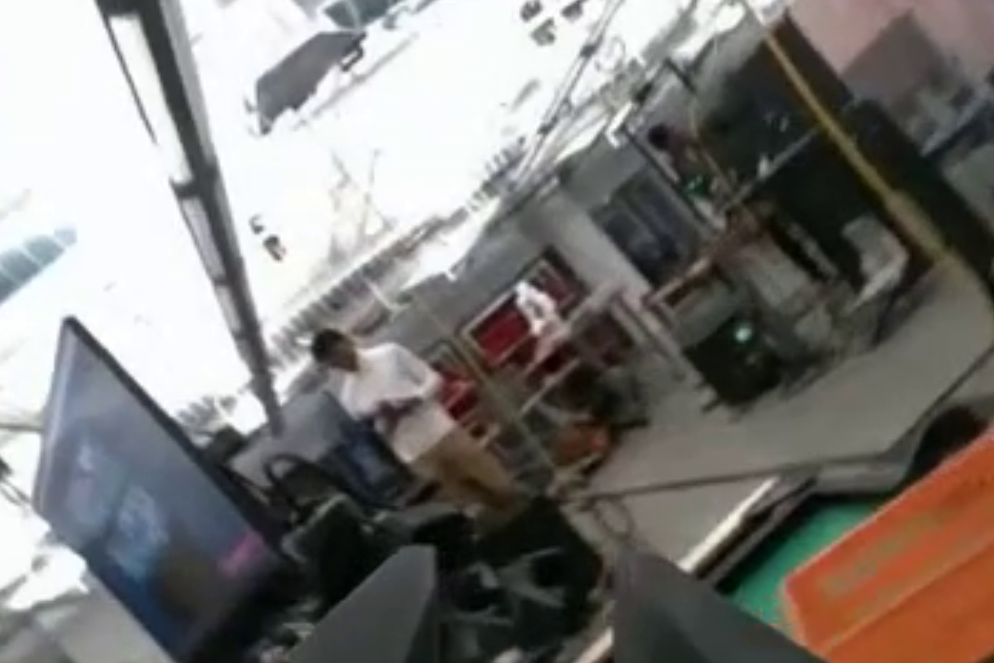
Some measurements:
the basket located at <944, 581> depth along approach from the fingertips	0.295 m
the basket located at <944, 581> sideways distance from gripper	0.238 m right
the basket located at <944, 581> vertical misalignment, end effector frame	0.166 m down
